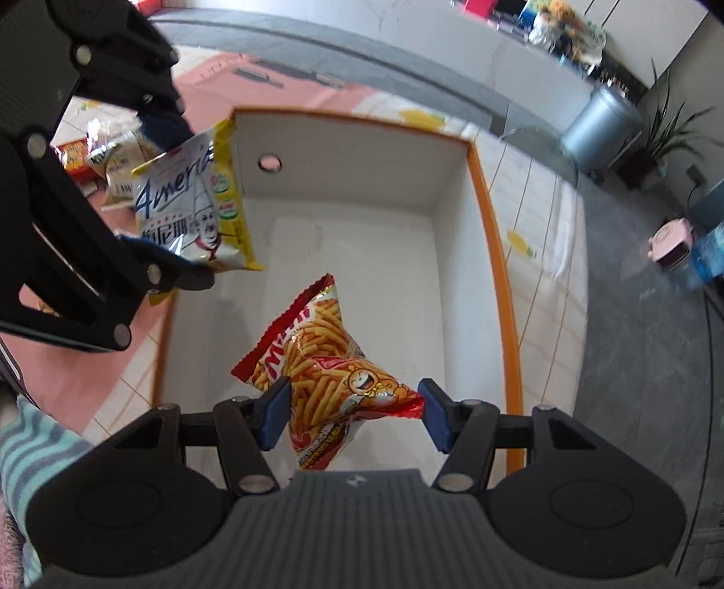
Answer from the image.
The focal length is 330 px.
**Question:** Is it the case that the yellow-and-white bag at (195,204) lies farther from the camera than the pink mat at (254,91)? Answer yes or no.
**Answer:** No

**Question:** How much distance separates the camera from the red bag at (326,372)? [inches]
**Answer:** It's 5.0 in away.

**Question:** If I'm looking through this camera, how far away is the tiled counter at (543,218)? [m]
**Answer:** 0.404 m or so.

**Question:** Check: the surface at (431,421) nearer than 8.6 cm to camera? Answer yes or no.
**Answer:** No

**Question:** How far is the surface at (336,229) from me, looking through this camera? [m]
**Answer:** Roughly 0.330 m.

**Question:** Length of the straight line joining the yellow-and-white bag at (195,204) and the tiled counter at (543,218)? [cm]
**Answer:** I get 43.2 cm.

